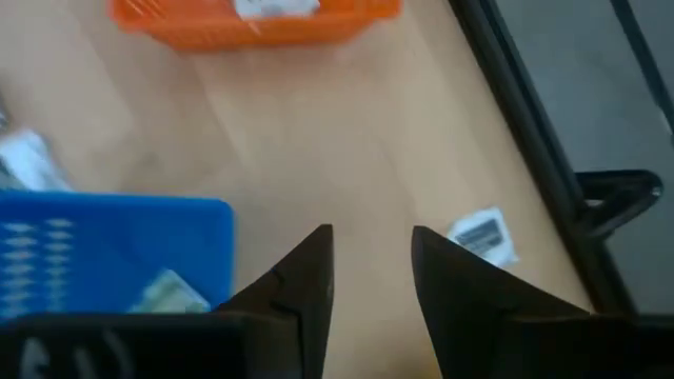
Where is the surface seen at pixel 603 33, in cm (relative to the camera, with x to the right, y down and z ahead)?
(50.1, -29.2, 63.3)

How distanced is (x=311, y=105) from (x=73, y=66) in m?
0.15

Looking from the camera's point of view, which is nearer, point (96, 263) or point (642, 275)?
point (96, 263)

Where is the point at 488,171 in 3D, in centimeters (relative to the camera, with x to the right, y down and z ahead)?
(11.7, -1.4, 26.1)

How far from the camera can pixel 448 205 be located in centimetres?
25.5

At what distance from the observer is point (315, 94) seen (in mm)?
240

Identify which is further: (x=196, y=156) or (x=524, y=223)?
(x=524, y=223)

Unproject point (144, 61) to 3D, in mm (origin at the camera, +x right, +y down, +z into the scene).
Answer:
(-124, -83, 221)

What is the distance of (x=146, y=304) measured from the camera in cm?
21.3

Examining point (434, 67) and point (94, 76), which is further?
point (434, 67)

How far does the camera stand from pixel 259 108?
0.762ft

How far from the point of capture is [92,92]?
21.4cm

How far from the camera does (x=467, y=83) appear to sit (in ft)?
0.86

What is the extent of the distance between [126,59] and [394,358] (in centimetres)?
27.1

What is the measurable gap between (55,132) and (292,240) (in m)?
0.16

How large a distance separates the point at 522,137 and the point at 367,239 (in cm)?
14.6

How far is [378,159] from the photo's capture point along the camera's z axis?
246 mm

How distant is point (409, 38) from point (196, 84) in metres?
0.16

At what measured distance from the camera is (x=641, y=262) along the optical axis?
0.27 m

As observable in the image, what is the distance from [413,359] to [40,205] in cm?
26.1

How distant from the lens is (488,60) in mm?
259
